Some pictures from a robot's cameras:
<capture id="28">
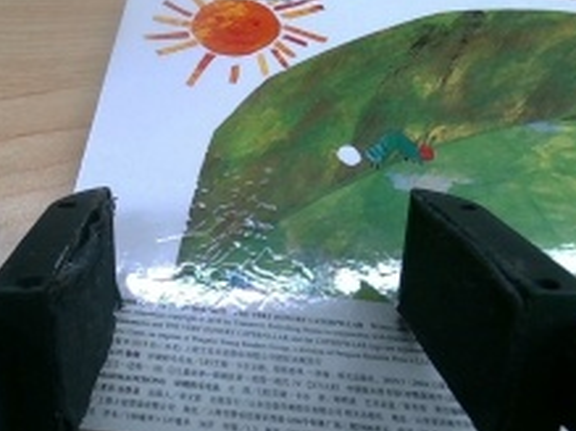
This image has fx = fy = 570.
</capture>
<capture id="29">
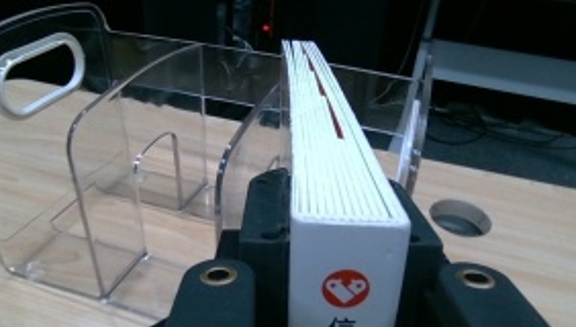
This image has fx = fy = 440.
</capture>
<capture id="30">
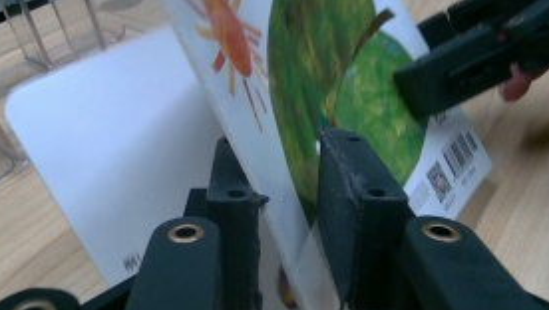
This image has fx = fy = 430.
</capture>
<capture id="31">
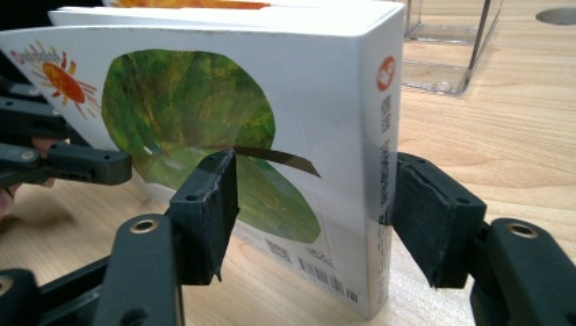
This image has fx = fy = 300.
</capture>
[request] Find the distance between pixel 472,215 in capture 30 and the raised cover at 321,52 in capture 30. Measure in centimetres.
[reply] approx. 12.2cm
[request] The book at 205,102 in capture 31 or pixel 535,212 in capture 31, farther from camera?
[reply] pixel 535,212 in capture 31
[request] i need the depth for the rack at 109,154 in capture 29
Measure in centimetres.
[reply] approx. 24.5cm
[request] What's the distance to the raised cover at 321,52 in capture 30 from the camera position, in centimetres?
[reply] approx. 14.8cm
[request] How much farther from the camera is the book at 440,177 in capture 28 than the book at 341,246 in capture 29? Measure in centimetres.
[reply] 6.5cm
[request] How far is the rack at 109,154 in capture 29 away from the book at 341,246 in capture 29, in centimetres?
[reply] approx. 20.5cm
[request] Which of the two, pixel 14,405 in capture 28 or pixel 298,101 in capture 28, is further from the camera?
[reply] pixel 298,101 in capture 28
